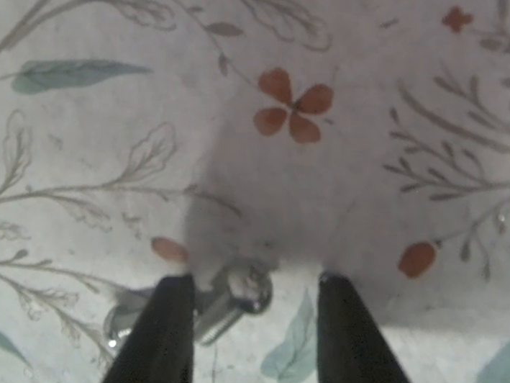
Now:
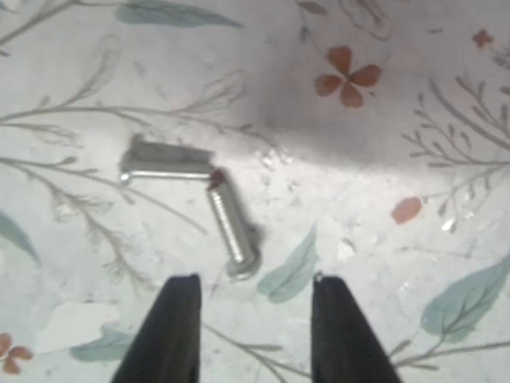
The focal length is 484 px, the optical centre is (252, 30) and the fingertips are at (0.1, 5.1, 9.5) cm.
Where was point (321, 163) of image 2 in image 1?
[291, 217]
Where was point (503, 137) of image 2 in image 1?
out of view
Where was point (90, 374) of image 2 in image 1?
out of view
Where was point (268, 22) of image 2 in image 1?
[178, 59]
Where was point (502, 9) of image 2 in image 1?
out of view
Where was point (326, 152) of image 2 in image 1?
[294, 203]
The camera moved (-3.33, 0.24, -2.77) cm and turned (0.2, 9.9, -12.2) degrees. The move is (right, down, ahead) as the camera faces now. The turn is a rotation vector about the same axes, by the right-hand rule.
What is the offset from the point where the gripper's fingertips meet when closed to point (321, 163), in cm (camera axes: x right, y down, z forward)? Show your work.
In image 1: (291, 217)
Lens distortion: small
With the camera's turn undone = (291, 217) rotated by (-0.2, -9.9, 12.2) degrees = (167, 216)
Disparity in x = 167 - 321 = -154 px
Pixels from centre = 167 - 252 = -85 px
Depth = (focal length * move right - pixels from centre * move ahead) / disparity = (484 * (-3.33) - (-85) * (-2.77)) / (-154) = (-1611.72 - 235.45) / (-154) = -1847.17 / (-154) = 12.0 cm
Right of the camera ~ 1.7 cm
Down from the camera ~ 3.0 cm
Offset = (right, down, depth) - fingertips = (1.7, 3.0, 12.0) - (0.1, 5.1, 9.5) = (1.6, -2.1, 2.5) cm
Would closing now pinch that exact spot? no
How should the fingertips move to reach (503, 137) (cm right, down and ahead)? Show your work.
In image 1: out of view, so can't triangulate
Estimated depth ~ 11.5 cm
Right of the camera = (x - centre x) * depth / focal length = (503 - 252) * 11.5 / 484 = 6.0 cm
Down from the camera = (y - centre y) * depth / focal length = (137 - 30) * 11.5 / 484 = 2.5 cm
Offset = (right, down, depth) - fingertips = (6.0, 2.5, 11.5) - (0.1, 5.1, 9.5) = (5.9, -2.6, 2.0) cm
Would closing now pinch that exact spot? no
